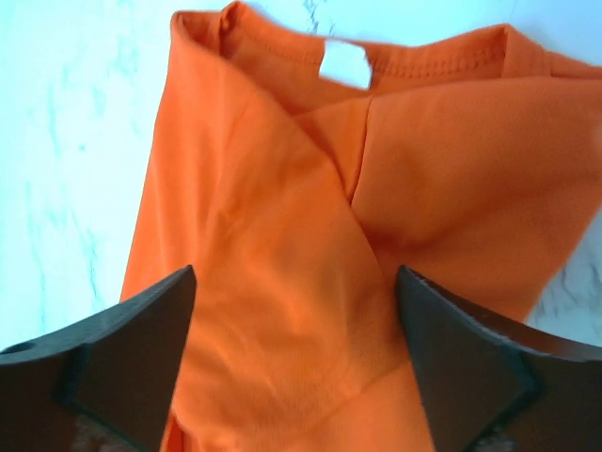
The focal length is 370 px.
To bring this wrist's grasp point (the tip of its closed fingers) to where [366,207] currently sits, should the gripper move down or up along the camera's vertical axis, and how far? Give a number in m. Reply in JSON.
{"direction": "up", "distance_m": 0.028}

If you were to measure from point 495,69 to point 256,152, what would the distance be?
10.0 cm

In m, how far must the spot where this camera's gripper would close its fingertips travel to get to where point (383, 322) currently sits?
0.04

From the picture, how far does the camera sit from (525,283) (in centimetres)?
12.9

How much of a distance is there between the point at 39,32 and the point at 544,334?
1.481ft

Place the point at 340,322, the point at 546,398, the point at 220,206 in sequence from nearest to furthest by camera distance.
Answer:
the point at 546,398
the point at 340,322
the point at 220,206

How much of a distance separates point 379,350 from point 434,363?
0.04 m

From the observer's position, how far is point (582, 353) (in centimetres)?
6.6

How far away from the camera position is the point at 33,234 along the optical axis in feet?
1.19

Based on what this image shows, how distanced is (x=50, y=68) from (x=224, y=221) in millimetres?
289

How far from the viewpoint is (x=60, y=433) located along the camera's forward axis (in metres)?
0.07

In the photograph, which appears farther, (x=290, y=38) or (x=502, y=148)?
(x=290, y=38)

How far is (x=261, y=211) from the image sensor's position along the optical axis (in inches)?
6.72

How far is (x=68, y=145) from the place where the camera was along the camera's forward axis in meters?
0.32

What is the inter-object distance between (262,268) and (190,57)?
4.51 inches

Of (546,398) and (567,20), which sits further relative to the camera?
(567,20)

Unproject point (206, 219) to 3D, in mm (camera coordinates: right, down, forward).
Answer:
(-47, -4, 187)

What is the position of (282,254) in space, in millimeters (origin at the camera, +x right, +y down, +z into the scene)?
(-7, 12, 164)

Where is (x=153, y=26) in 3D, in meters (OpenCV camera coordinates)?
(-0.100, -0.138, 0.251)

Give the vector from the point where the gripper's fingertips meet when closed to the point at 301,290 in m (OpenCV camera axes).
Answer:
(0.003, 0.007, 0.010)

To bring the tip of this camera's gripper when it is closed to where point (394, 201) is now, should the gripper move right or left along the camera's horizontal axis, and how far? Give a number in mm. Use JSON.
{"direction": "right", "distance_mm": 38}

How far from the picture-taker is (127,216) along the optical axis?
0.27m

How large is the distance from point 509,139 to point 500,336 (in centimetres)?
7.1

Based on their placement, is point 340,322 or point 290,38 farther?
point 290,38

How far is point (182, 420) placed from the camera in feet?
0.61

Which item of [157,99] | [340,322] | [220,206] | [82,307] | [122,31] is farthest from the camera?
[82,307]

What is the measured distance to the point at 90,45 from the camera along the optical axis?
29.7 cm
